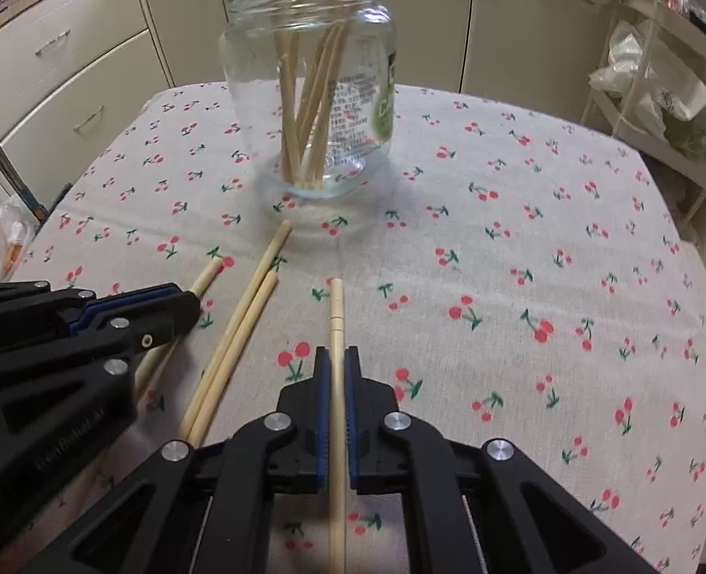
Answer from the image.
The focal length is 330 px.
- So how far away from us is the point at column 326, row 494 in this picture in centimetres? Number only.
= 10.3
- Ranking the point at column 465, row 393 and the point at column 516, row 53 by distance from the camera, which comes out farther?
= point at column 516, row 53
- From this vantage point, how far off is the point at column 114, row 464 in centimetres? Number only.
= 10.2
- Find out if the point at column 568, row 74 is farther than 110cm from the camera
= No.
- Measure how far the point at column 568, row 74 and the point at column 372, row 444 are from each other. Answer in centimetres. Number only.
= 91.8
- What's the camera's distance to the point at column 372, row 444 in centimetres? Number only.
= 7.7
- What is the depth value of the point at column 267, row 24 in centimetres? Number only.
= 9.3
